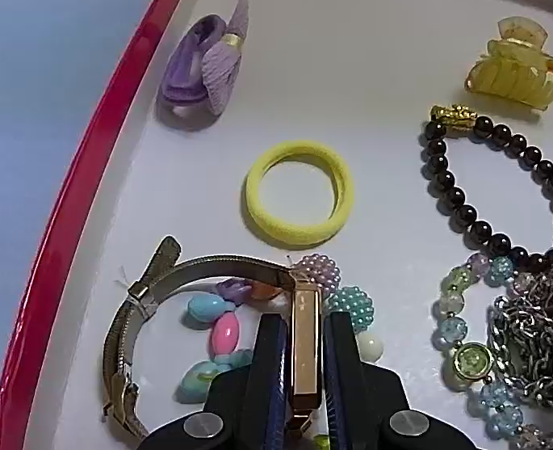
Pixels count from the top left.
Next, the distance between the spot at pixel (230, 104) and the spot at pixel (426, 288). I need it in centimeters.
9.7cm
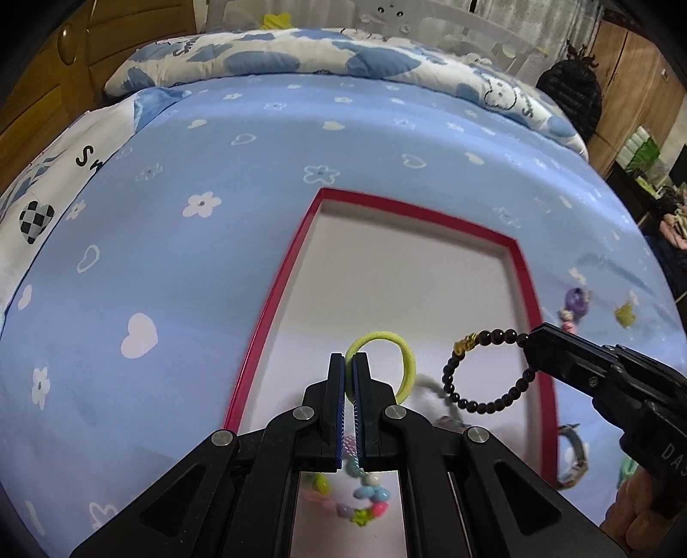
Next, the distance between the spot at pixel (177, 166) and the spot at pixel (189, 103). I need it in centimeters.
31.9cm
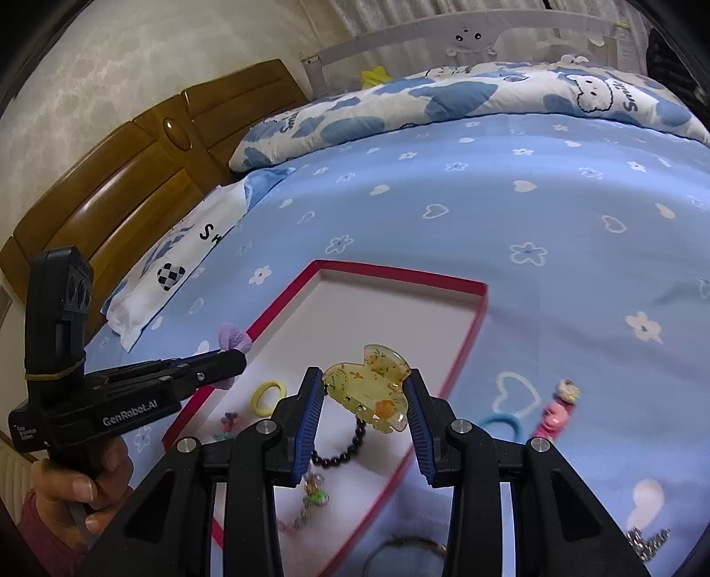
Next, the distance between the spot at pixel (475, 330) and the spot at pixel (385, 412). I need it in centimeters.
12.9cm
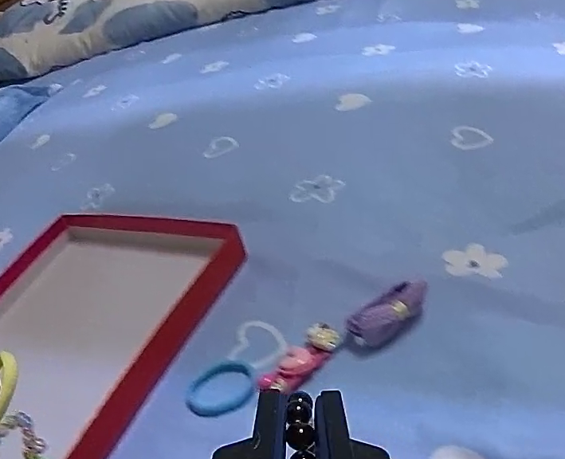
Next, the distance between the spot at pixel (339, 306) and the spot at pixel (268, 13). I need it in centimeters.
73.6cm
